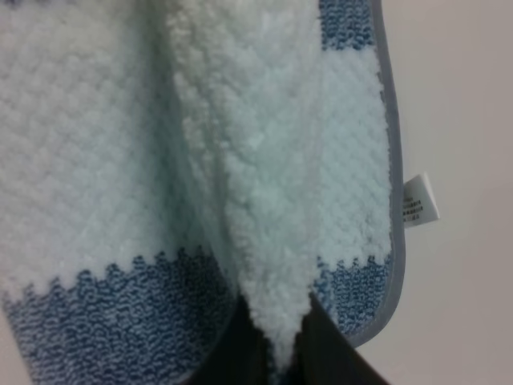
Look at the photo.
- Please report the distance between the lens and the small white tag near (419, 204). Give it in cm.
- 20.2 cm
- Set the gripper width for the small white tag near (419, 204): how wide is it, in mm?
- 14 mm
